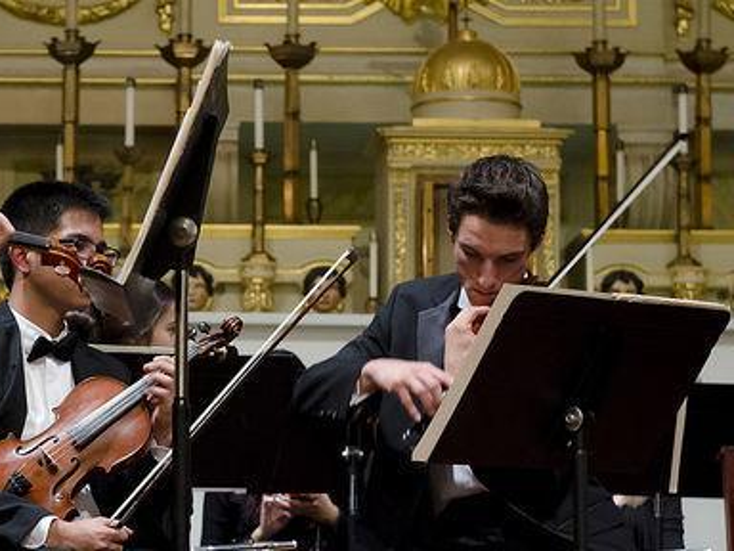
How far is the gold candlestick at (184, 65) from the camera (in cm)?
1173.7
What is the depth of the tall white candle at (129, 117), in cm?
1131.8
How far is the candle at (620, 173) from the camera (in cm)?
1224.1
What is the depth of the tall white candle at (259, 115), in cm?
1125.5
